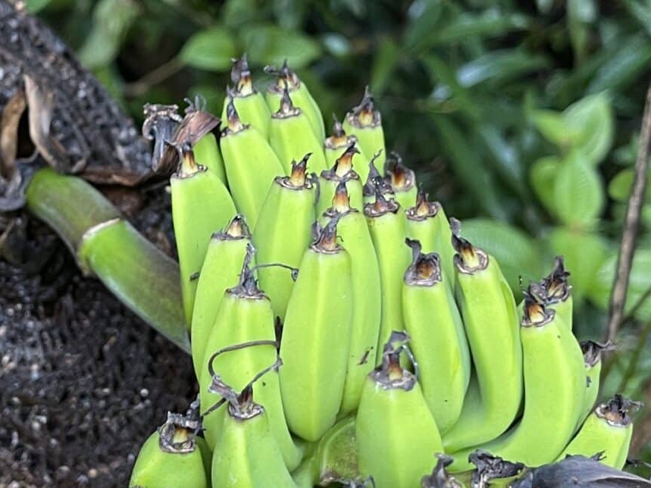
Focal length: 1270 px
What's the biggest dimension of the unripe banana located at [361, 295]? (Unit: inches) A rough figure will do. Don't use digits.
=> four inches
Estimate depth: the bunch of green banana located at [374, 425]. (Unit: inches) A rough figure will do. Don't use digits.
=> eighteen inches
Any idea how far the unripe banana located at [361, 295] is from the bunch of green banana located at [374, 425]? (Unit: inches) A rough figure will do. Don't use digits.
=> two inches
